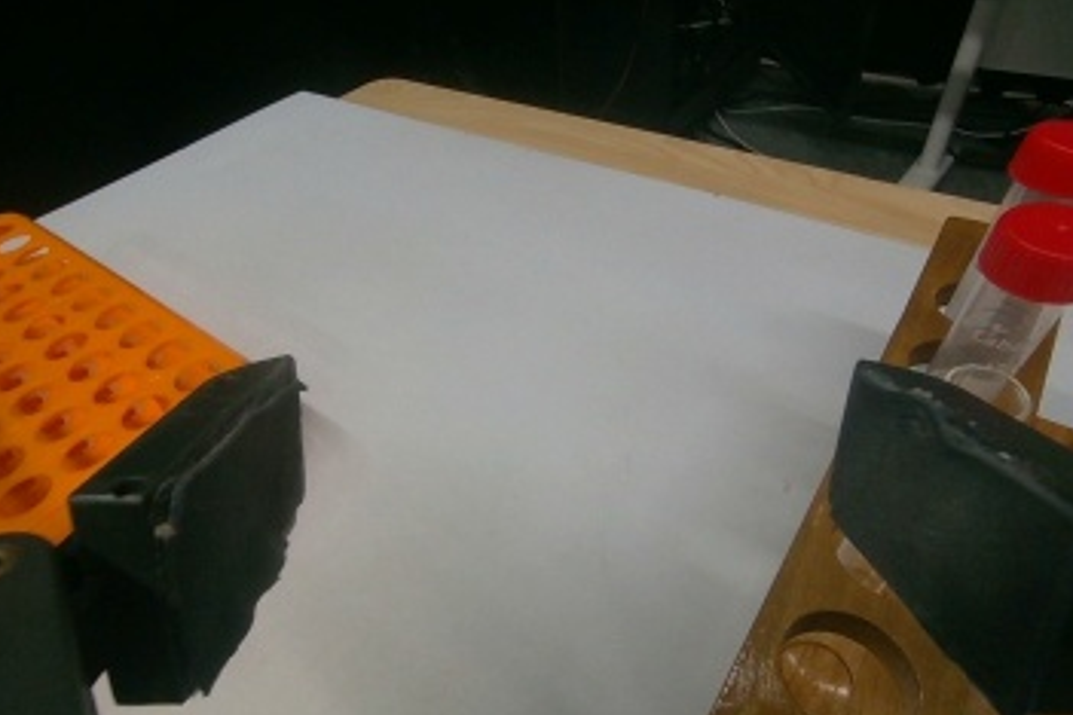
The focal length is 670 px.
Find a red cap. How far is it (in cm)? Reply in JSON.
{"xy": [1053, 249], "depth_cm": 12.6}
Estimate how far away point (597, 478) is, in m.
0.26
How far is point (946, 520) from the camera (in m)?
0.07
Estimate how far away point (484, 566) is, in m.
0.23
